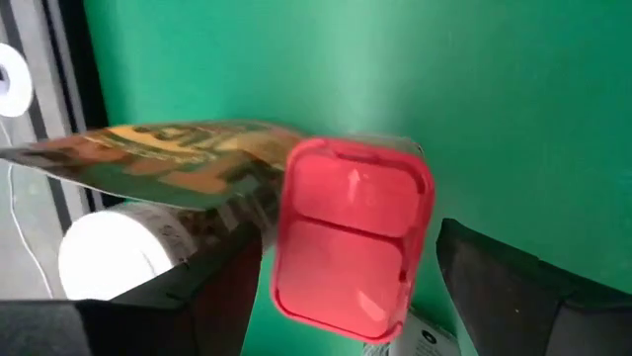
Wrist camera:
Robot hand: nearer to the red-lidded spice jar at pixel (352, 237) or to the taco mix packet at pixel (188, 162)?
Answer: red-lidded spice jar
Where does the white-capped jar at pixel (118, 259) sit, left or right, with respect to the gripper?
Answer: left
